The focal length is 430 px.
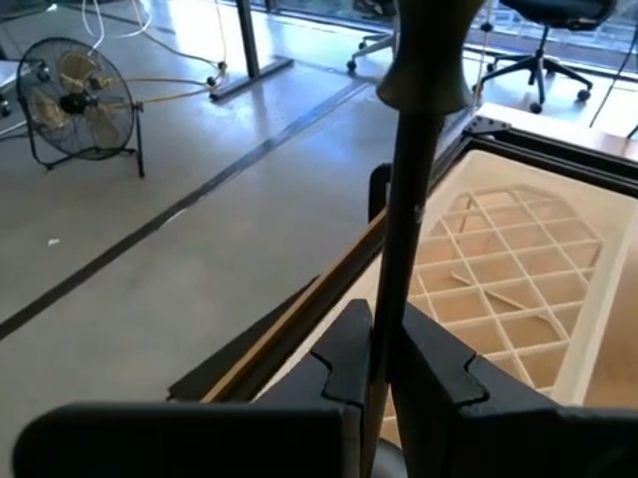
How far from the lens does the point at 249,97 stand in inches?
108.57

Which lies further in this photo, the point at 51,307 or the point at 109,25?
the point at 109,25

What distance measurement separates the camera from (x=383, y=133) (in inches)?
93.44

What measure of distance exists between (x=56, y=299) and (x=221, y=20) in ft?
9.86

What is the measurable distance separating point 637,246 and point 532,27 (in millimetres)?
2832

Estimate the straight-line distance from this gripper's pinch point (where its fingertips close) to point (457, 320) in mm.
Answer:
169

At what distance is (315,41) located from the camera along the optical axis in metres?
3.48

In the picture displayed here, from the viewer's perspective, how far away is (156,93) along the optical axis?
2846mm

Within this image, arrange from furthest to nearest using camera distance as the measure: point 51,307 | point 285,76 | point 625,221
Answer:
point 285,76 → point 51,307 → point 625,221

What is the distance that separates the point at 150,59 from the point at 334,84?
145.7 cm

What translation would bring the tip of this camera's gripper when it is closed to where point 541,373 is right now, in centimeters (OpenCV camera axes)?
(10.8, 5.4, 12.2)

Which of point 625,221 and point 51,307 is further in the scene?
point 51,307

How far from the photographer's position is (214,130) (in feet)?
8.10

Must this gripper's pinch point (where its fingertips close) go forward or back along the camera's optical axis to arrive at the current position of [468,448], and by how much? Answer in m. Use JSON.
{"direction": "back", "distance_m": 0.057}

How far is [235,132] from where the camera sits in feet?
8.03

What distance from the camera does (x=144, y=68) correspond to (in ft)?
10.32

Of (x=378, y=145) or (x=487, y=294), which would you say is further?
(x=378, y=145)

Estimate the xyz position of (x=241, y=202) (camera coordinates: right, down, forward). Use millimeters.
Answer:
(-351, -165, 1970)

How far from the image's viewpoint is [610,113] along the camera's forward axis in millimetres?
2410

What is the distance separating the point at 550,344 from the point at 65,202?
2.21 metres

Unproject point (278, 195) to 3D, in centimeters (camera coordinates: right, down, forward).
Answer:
(-18.4, -19.8, 199.2)

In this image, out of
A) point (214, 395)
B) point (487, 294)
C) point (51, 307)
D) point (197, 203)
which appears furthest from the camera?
point (197, 203)

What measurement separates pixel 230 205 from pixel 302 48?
1.96 metres

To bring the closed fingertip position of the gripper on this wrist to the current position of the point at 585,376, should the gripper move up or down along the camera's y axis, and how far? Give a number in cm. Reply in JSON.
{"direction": "down", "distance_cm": 5.3}

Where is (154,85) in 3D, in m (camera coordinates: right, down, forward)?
(-1.102, -1.033, 2.936)

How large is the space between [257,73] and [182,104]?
0.54 meters

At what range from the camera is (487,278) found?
0.28 m
